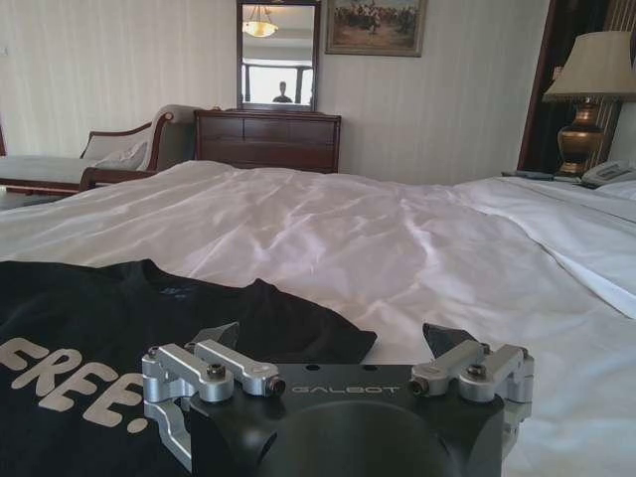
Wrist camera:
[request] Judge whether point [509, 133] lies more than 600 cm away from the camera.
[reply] nope
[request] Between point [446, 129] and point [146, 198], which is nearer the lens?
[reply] point [146, 198]
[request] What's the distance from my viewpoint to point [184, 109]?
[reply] about 289 cm
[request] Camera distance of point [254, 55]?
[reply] about 323 cm
